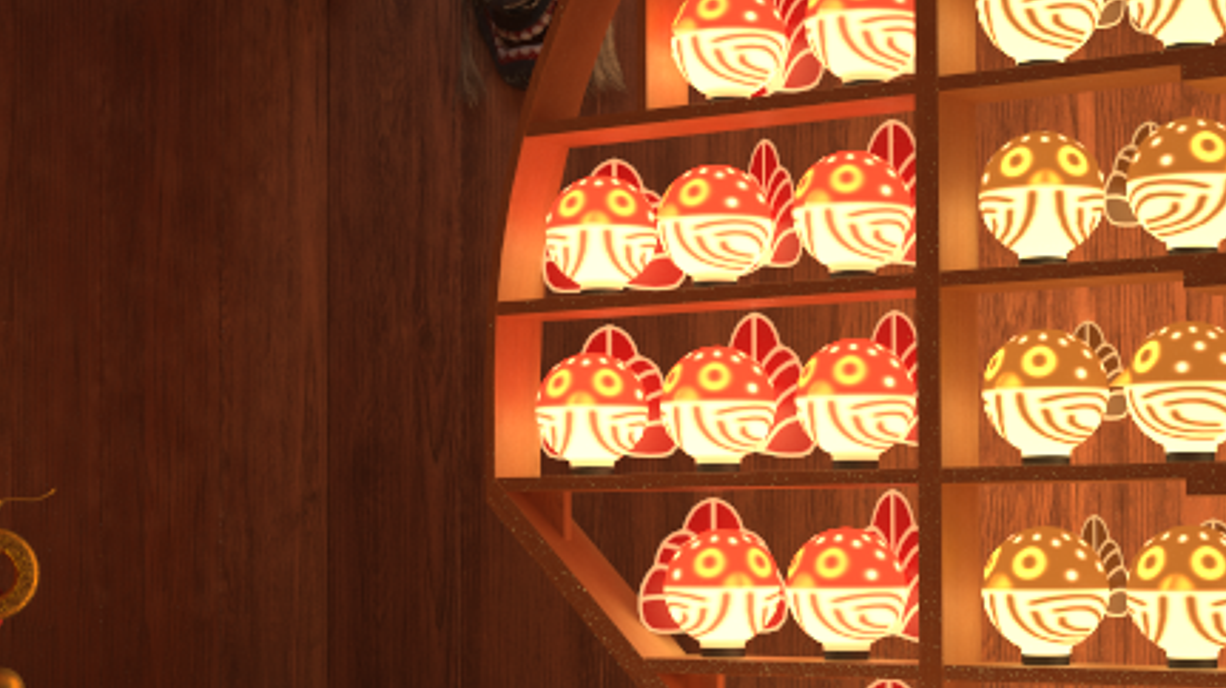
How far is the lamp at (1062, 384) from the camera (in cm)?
280.0
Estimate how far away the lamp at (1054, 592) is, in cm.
279.7
